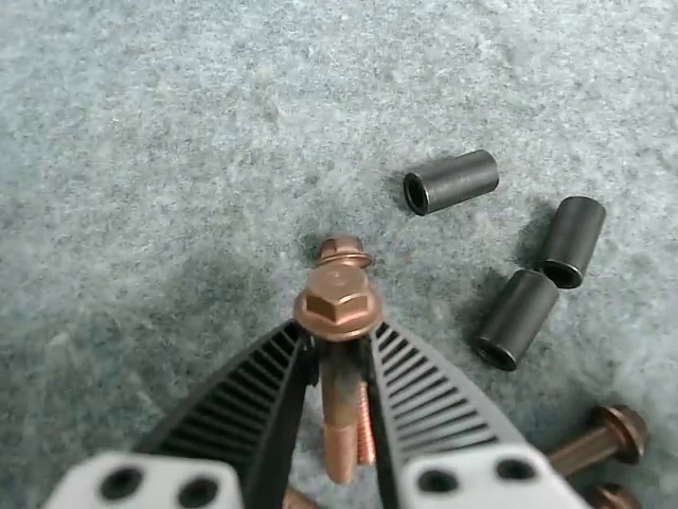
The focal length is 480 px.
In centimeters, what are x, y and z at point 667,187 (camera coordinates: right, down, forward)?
(14.5, -3.0, 21.0)

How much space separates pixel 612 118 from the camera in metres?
0.223

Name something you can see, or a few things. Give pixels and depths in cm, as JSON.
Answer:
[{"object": "bolt", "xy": [339, 305], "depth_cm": 10.4}]

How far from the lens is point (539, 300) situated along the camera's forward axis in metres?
0.164

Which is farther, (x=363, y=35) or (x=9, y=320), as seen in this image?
(x=363, y=35)

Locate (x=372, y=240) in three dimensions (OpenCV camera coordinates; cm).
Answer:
(1.3, -0.6, 17.8)

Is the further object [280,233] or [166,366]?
[280,233]

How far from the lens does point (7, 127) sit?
0.574ft

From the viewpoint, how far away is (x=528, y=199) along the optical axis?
0.645 ft

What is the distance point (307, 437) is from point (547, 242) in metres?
0.112

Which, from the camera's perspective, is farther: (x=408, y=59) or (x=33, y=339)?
(x=408, y=59)

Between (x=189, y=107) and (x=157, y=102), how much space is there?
1.2 centimetres

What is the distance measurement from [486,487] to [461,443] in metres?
0.011

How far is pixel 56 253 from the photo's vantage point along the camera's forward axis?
0.159 metres

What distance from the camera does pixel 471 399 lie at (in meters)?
0.088

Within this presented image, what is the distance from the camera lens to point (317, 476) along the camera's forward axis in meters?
0.144

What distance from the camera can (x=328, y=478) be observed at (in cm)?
14.4

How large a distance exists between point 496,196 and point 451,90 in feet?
0.182
